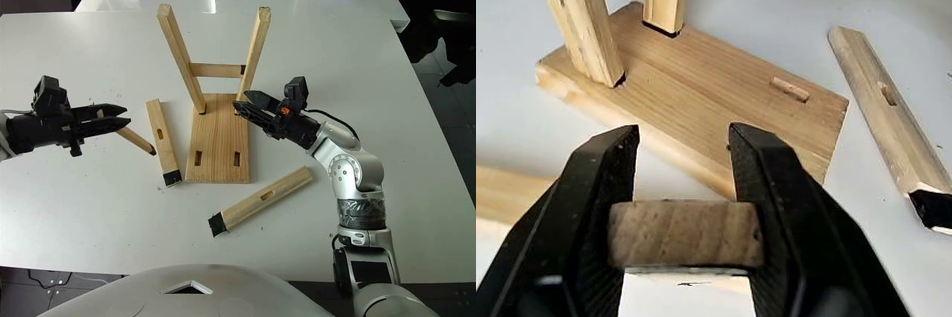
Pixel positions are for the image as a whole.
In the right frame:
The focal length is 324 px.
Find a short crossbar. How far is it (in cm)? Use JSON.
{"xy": [685, 233], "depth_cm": 6.6}
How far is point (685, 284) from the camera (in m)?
0.19
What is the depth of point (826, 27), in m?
0.40
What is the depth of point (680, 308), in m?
0.18
